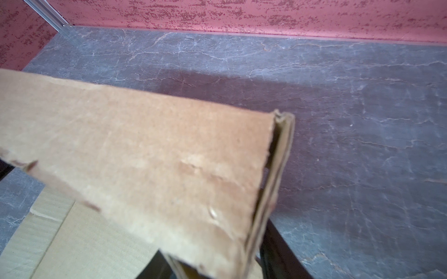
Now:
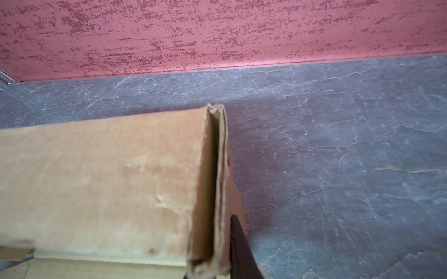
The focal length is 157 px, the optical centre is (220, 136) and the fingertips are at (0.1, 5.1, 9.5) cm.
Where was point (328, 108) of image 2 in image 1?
[387, 101]
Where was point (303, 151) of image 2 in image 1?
[343, 143]
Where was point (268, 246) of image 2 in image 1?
[285, 222]
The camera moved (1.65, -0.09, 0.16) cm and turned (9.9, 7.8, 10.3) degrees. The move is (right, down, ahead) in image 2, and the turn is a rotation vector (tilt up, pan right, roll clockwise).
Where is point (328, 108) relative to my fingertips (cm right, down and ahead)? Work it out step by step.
In image 1: (387, 101)
Lens distortion: small
With the camera's turn undone = (387, 101) rotated by (-9.9, -7.8, -10.3) degrees = (337, 108)
Disparity in x = 337 - 328 = 9 px, too small to triangulate
Depth ~ 23.6 cm
Right of the camera ~ 16.2 cm
Down from the camera ~ -4.0 cm
From the fingertips = (right, down, depth) - fingertips = (16.2, -4.0, 23.6) - (0.1, 5.1, 9.5) = (16.1, -9.1, 14.1) cm
Would the fingertips close on that exact spot? no
